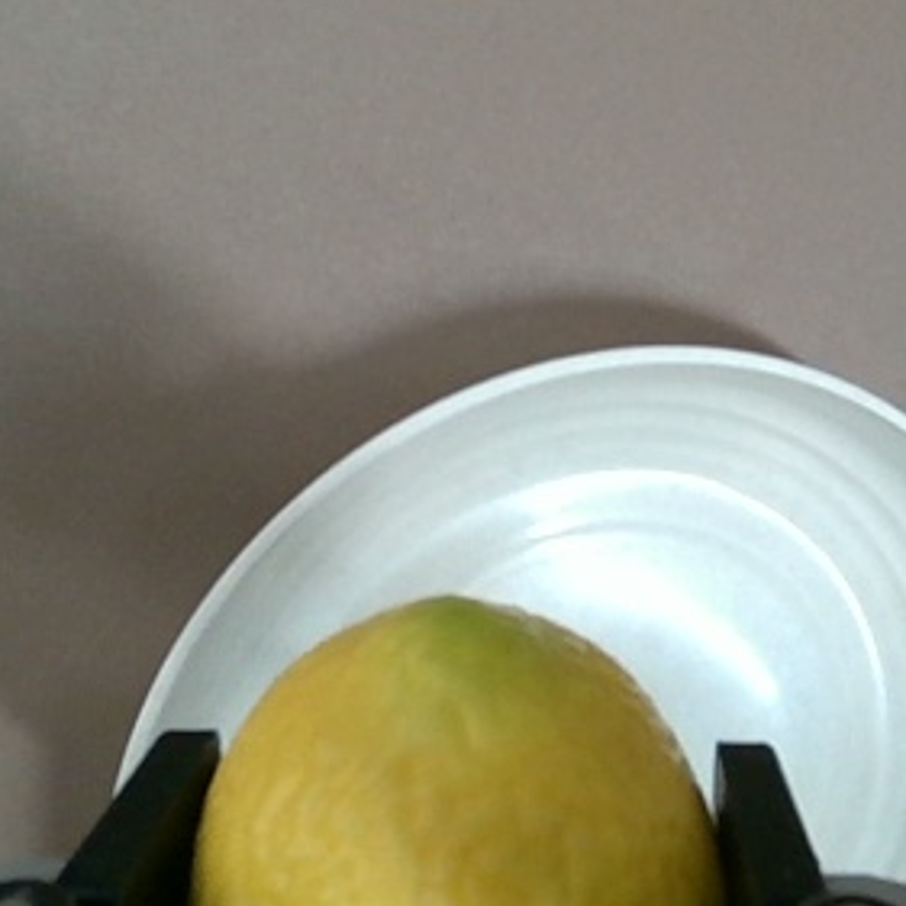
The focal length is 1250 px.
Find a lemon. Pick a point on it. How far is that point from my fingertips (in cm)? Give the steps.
Where the fingertips would meet: pixel (466, 831), depth ~ 16.4 cm
Lemon: pixel (459, 878), depth ~ 12.1 cm
Forward = object depth - fingertip depth = 12.1 - 16.4 = -4.3 cm
Right of the fingertips ~ 0.2 cm
Down from the fingertips ~ -1.2 cm
Distance = sqrt(forward**2 + right**2 + down**2) = sqrt((-4.3)**2 + 0.2**2 + (-1.2)**2) = 4.5 cm
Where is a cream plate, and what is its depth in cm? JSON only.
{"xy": [810, 585], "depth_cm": 25.6}
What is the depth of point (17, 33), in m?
0.21
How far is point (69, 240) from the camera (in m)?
0.21
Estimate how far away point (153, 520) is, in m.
0.23
